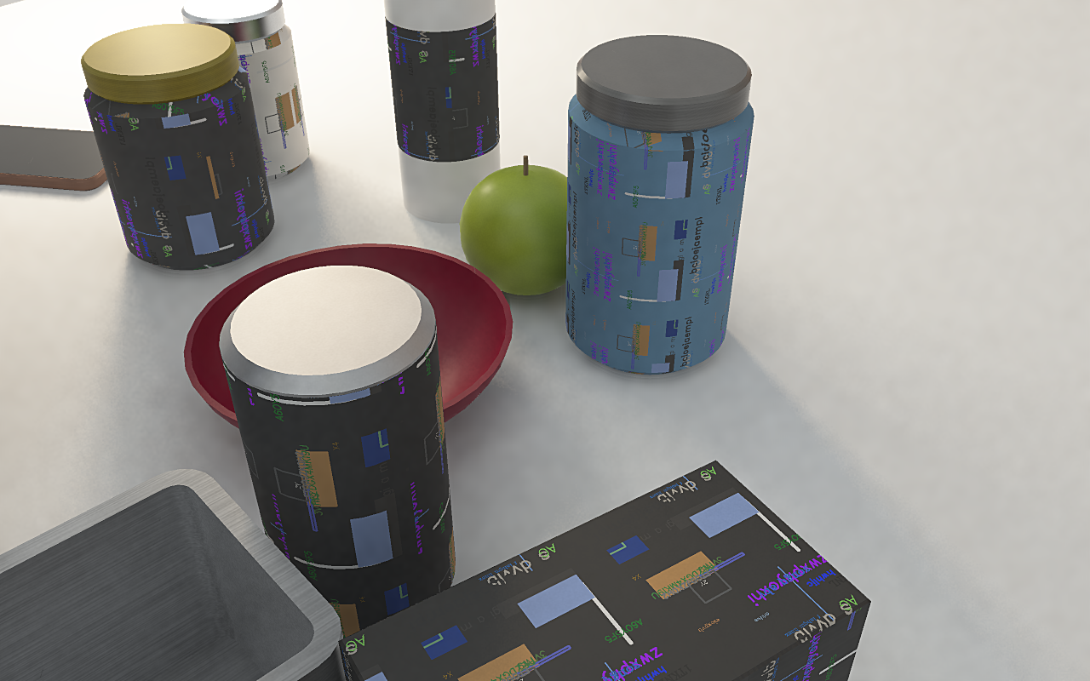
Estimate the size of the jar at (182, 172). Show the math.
Physical size ≈ 13.0 cm
Endpoints: (153, 25), (202, 268)
Size in the image = sqrt((202 - 153)^2 + (268 - 25)^2) = 248 px
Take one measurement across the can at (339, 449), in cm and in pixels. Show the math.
Physical size ≈ 6.3 cm
Endpoints: (249, 472), (444, 424)
Size in the image = sqrt((444 - 249)^2 + (472 - 424)^2) = 201 px
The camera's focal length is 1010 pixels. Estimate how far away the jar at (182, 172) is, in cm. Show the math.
Distance from the camera = focal length * physical size / size in the image = 1010 * 13.0 / 248 = 52.9 cm
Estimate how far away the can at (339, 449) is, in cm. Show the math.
Distance from the camera = focal length * physical size / size in the image = 1010 * 6.3 / 201 = 31.7 cm
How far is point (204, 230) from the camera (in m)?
0.538
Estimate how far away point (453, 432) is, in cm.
45.1
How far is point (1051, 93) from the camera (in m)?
0.745
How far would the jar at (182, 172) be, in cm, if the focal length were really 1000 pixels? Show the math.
Distance from the camera = focal length * physical size / size in the image = 1000 * 13.0 / 248 = 52.4 cm
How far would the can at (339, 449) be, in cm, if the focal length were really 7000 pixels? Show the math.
Distance from the camera = focal length * physical size / size in the image = 7000 * 6.3 / 201 = 219.4 cm
